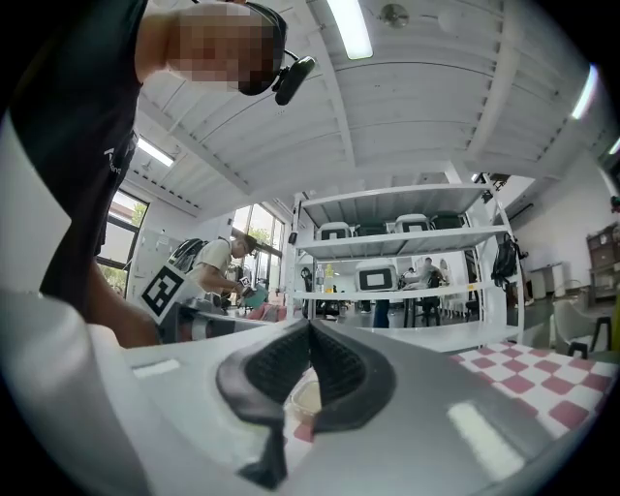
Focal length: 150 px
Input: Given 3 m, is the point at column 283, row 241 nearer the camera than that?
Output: No.
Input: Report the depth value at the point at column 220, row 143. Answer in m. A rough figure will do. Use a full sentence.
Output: The scene depth at the point at column 220, row 143 is 1.8 m.
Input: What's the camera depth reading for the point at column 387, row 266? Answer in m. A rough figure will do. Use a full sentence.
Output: The distance from the camera to the point at column 387, row 266 is 1.0 m.
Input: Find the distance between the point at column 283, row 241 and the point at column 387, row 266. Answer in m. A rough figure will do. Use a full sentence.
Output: In the real scene, the point at column 283, row 241 and the point at column 387, row 266 are separated by 6.9 m, point to point.
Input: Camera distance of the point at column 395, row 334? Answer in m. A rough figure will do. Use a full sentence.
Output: From the lens, the point at column 395, row 334 is about 1.2 m away.
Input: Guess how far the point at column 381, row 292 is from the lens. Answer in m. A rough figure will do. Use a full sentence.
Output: In this image, the depth of the point at column 381, row 292 is roughly 1.0 m.
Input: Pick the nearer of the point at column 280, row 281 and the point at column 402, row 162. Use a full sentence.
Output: In the depth comparison of the point at column 280, row 281 and the point at column 402, row 162, the closer one is the point at column 402, row 162.
